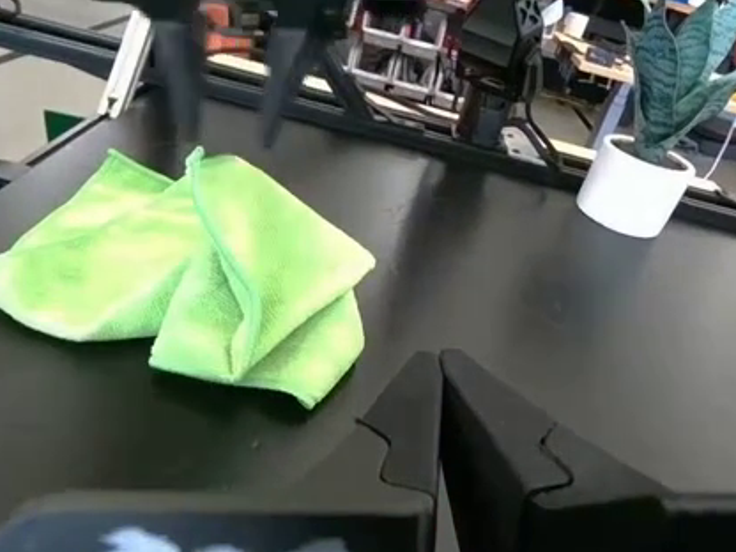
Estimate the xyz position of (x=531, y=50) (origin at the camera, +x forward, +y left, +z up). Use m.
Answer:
(0.574, -0.165, 0.227)

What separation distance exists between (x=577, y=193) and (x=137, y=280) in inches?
19.18

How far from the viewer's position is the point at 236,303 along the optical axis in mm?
287

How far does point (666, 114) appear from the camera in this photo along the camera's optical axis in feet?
1.724

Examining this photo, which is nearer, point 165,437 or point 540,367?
point 165,437

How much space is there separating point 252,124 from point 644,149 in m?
0.393

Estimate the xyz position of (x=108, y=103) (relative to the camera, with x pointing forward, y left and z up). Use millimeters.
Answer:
(544, 243, 162)

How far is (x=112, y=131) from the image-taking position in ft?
1.662

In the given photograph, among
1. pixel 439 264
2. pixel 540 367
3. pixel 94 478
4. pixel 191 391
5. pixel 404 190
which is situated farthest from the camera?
pixel 404 190

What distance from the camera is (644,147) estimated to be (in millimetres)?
559

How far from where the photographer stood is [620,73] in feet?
6.695

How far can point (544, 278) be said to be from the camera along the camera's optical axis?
0.461 meters

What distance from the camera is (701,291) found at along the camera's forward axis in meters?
0.506

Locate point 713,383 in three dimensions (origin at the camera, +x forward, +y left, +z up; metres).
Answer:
(0.393, -0.241, -0.075)

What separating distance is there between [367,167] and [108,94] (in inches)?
9.94

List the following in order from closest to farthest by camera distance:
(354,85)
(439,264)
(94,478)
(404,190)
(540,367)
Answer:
(94,478), (540,367), (439,264), (404,190), (354,85)

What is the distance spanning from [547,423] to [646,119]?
554mm

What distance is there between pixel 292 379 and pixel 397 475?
0.773ft

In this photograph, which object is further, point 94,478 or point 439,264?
point 439,264

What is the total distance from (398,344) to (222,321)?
0.115m

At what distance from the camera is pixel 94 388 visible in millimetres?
275

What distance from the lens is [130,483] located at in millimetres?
240
